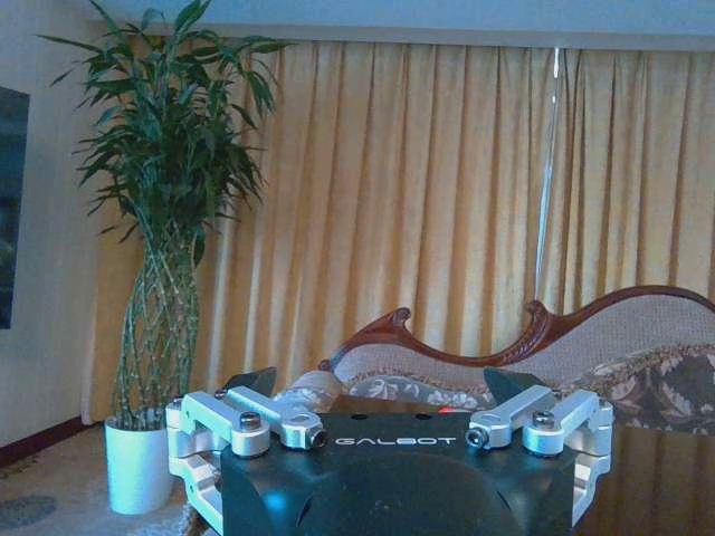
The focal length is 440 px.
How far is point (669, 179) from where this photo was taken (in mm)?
2331

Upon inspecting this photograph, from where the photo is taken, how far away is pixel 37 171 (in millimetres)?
2097

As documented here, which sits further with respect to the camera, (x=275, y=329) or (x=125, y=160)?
(x=275, y=329)

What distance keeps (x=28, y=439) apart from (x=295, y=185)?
186.8 cm

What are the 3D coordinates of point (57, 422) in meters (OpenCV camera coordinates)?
(-1.632, 0.806, 2.346)

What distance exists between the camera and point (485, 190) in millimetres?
2392

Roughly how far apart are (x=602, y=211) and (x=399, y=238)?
3.626 feet

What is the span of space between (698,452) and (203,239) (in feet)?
6.261

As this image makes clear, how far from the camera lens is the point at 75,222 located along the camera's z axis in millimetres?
2355

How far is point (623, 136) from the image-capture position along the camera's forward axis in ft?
7.743

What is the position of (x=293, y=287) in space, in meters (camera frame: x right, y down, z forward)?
(-0.375, 0.079, 2.479)

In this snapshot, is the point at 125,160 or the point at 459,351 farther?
the point at 459,351

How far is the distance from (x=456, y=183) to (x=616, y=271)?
98.0 cm

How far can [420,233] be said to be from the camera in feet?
7.930

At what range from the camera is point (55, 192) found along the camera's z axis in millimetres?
2208

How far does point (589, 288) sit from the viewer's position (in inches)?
92.90

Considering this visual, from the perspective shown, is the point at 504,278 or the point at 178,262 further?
the point at 504,278

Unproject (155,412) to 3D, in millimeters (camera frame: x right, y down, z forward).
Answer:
(-871, 594, 1861)

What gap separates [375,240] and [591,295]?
1.196 meters

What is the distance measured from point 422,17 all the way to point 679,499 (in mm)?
2248

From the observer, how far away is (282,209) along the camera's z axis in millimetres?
2494
